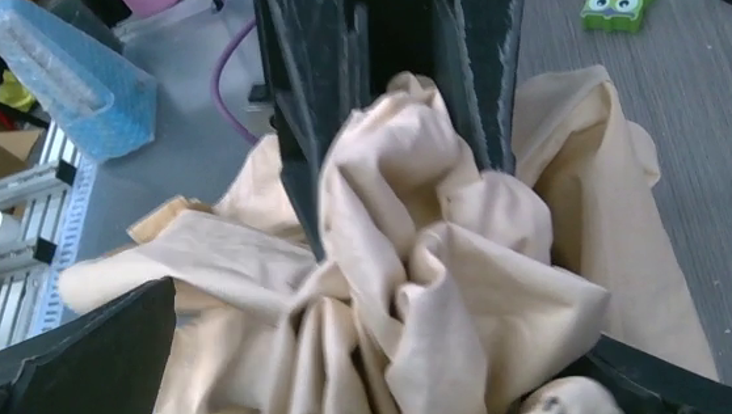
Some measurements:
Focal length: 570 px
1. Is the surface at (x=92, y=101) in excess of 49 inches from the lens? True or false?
False
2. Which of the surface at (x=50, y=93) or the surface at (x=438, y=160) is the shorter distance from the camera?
The surface at (x=438, y=160)
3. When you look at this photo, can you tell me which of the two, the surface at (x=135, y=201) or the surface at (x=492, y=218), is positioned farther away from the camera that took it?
The surface at (x=135, y=201)
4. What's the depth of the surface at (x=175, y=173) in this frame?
26.5 inches
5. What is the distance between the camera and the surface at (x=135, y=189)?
27.2 inches
